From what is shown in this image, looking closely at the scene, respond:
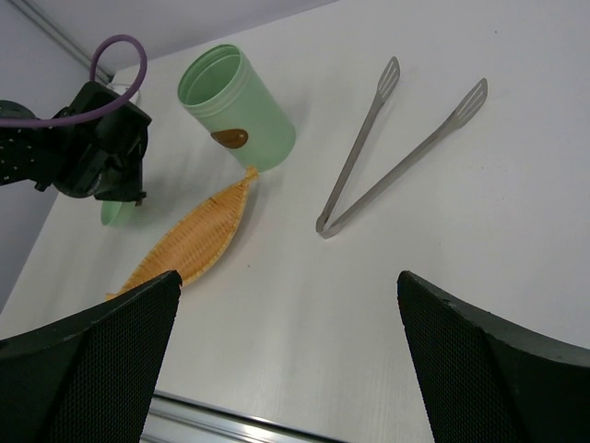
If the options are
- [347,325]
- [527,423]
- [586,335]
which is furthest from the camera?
[347,325]

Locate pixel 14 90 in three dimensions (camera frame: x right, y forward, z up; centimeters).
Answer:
(-63.8, 81.2, 30.4)

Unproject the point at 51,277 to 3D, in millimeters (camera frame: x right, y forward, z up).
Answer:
(-471, 690, -102)

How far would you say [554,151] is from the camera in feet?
1.269

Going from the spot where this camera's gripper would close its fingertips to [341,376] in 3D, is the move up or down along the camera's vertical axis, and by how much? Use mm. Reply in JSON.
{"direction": "down", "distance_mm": 141}

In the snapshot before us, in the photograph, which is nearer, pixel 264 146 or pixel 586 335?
pixel 586 335

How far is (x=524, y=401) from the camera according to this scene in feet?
0.221

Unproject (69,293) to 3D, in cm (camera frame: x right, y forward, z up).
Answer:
(-40.5, 64.4, -12.5)

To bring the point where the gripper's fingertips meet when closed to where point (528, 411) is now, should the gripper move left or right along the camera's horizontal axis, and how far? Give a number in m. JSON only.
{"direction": "right", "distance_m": 0.047}

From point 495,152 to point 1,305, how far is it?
37.71 inches

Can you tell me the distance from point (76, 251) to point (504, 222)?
713 millimetres

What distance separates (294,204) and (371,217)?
114 millimetres

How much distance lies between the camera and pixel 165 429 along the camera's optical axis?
44.5 centimetres

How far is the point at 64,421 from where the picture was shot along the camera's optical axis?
0.248 ft

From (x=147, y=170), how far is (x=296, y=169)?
0.331m

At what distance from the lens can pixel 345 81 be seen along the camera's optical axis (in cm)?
56.8

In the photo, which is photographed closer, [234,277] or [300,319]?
[300,319]

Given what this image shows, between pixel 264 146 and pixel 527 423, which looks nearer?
pixel 527 423

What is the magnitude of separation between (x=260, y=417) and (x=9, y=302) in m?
0.621

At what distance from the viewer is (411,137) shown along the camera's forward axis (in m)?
0.473

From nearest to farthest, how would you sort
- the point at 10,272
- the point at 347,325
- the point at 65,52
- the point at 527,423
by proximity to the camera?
1. the point at 527,423
2. the point at 347,325
3. the point at 10,272
4. the point at 65,52

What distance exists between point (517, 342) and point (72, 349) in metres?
0.096

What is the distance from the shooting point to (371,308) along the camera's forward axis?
15.76 inches

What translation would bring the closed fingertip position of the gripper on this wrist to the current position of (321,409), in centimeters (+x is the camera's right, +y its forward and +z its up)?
(3.2, 23.0, -17.5)

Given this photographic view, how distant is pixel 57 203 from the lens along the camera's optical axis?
79.7cm

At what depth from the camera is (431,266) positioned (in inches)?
15.40

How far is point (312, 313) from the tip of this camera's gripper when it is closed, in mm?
293
